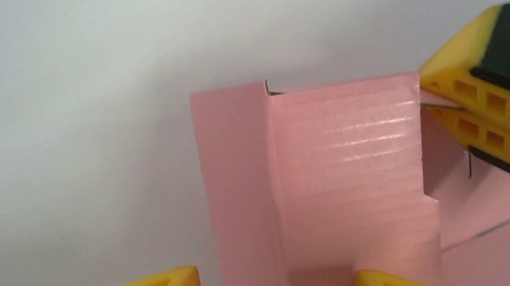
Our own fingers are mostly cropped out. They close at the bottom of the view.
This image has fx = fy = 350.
**What's the planar correction from the current tool axis to the pink box at pixel column 314, row 174, in metres? A rough figure will do. Just the number. Use signs: + is right and down.**
0.01, -0.03

**please estimate depth for the pink box at pixel column 314, row 174
I need it in metres. A rough figure will do. Just the number.**
0.09

